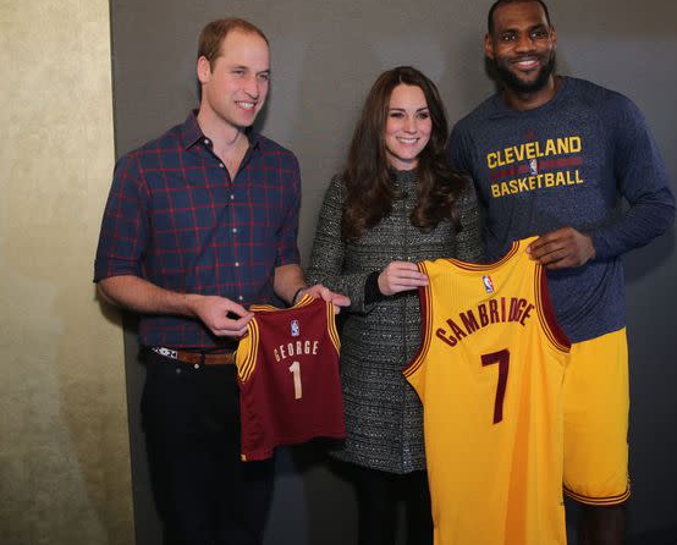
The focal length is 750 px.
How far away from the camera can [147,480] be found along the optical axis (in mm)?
2446

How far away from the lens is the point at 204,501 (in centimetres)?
209

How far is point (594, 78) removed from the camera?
269cm

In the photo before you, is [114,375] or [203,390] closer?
[203,390]

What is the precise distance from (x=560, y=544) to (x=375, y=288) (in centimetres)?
91

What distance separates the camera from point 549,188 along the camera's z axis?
2162 millimetres

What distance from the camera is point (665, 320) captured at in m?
2.90

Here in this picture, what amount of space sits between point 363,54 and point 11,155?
114 centimetres

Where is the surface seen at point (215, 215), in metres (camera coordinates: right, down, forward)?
(-0.33, -0.15, 2.01)

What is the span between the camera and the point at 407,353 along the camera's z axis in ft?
6.81

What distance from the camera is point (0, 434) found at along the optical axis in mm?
2357

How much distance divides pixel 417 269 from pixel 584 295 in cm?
55

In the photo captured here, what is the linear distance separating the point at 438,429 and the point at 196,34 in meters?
1.38

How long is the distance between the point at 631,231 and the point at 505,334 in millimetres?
474

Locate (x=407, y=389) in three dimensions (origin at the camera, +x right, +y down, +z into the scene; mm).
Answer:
(193, 326, 2078)

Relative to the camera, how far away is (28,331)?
7.63 ft

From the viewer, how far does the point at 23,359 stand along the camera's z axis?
2.34 m

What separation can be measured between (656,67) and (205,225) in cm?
183

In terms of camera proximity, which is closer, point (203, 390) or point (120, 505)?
point (203, 390)

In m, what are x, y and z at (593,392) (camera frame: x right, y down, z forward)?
(0.74, 0.35, 2.15)

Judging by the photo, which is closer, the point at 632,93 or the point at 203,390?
the point at 203,390
